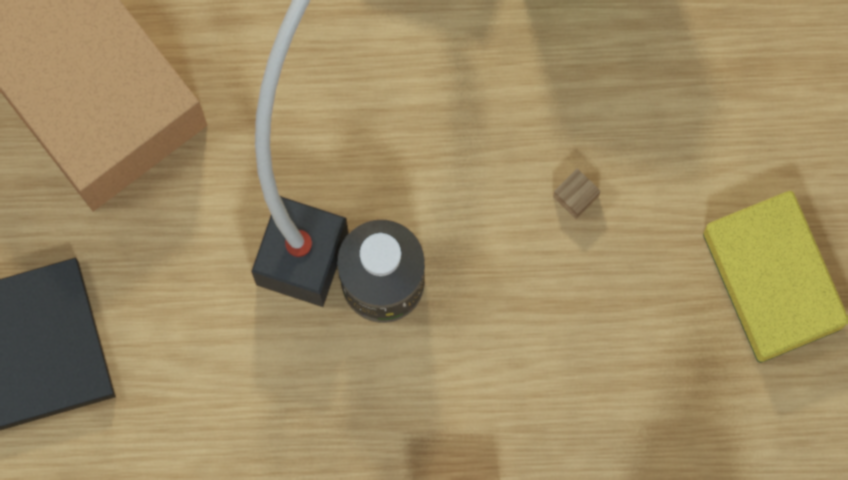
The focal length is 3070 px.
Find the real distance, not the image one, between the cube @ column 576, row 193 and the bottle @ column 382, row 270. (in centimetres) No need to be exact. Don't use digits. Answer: twenty centimetres
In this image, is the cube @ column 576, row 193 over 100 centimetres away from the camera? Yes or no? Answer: yes
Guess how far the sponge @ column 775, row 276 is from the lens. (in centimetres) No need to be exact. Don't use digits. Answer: two hundred thirty-nine centimetres
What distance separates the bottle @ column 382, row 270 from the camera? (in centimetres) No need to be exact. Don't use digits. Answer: two hundred thirty centimetres
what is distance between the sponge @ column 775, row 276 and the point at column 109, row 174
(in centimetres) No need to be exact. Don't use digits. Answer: fifty-two centimetres
